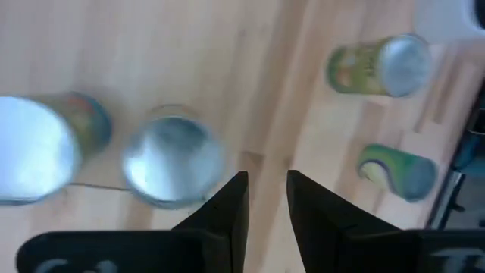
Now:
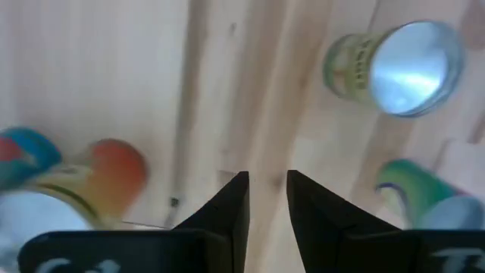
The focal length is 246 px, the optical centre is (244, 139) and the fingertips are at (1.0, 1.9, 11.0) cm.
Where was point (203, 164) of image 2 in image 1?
[228, 146]
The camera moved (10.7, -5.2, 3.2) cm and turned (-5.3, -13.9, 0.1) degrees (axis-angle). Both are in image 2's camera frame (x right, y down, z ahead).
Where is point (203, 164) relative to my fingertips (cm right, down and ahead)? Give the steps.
Match in image 1: (228, 146)
Lens distortion: small
Without the rotation = (228, 146) rotated by (5.3, 13.9, -0.1) degrees = (288, 123)
Disparity in x = 288 − 203 = 85 px
Pixels from centre = 288 − 244 = 44 px
Depth = (focal length × move right − pixels from centre × move ahead) / disparity = (246 × 10.7 − 44 × 3.2) / 85 = (2632.2 − 140.8) / 85 = 2491.4 / 85 = 29.3 cm
Right of the camera = (x − centre x) × depth / focal length = (203 − 244) × 29.3 / 246 = -4.9 cm
Down from the camera = (y − centre y) × depth / focal length = (164 − 139) × 29.3 / 246 = 3.0 cm
Offset = (right, down, depth) − fingertips = (-4.9, 3.0, 29.3) − (1.0, 1.9, 11.0) = (-5.9, 1.1, 18.3) cm
If I closed now, would that point be between the fingertips? no
